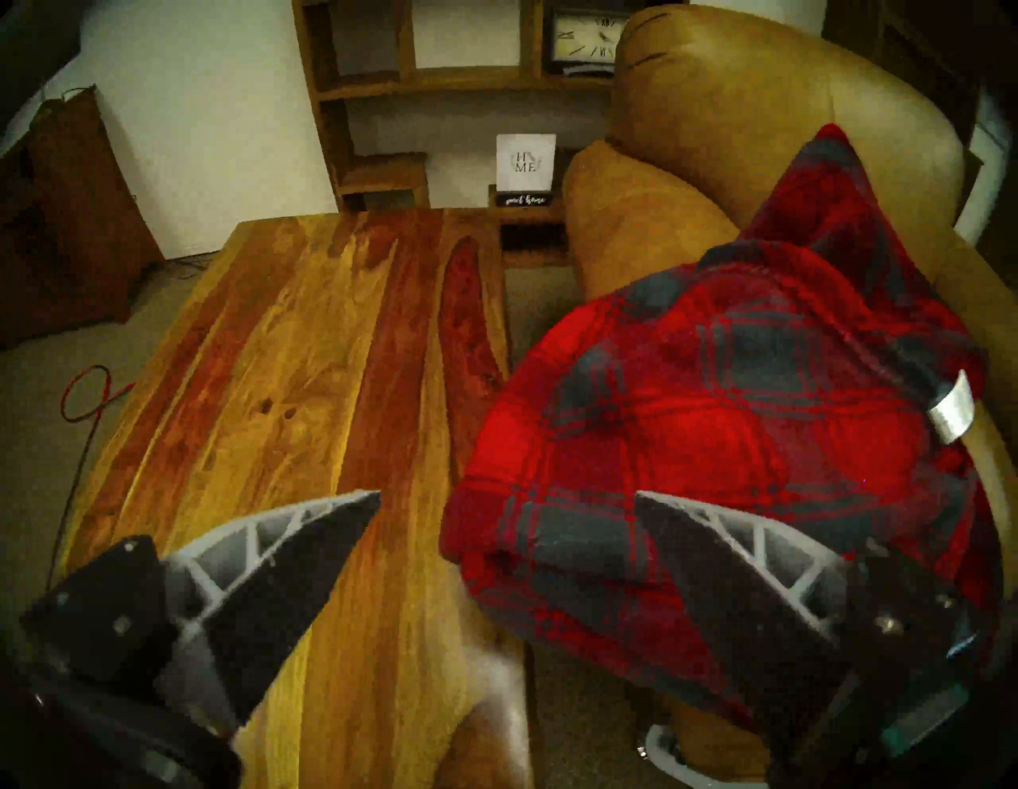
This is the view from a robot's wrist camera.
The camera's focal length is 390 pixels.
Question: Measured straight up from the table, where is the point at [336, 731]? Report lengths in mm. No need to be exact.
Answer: 0

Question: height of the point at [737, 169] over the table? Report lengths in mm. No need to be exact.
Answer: 236

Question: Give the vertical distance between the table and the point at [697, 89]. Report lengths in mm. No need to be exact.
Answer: 328

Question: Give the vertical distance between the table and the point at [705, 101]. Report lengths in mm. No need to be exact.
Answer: 315

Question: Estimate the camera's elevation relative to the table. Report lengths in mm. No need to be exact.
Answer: 425

